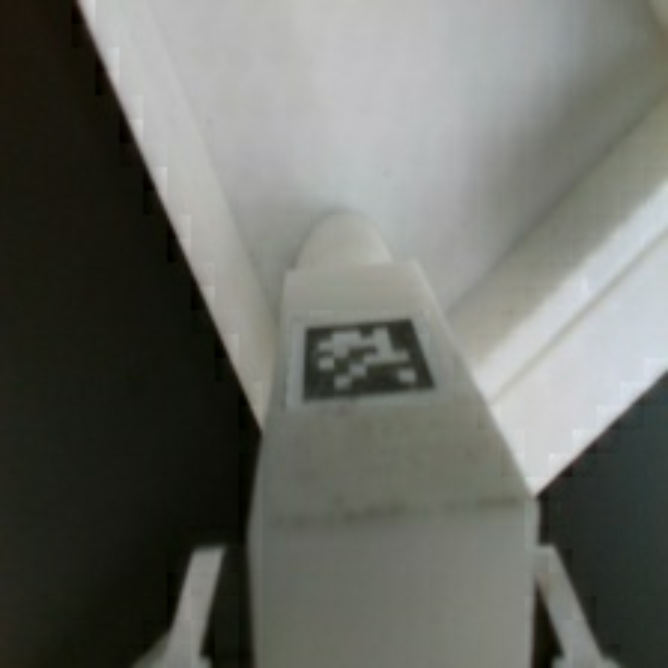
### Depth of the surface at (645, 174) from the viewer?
12.4 cm.

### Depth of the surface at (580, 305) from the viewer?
12.2 cm.

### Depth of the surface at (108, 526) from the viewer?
15.8 cm.

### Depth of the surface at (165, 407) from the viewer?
15.0 cm.

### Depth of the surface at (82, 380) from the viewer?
14.7 cm.

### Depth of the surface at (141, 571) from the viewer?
16.2 cm.

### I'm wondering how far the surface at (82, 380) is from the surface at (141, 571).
4.2 cm.

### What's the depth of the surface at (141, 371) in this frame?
14.7 cm.

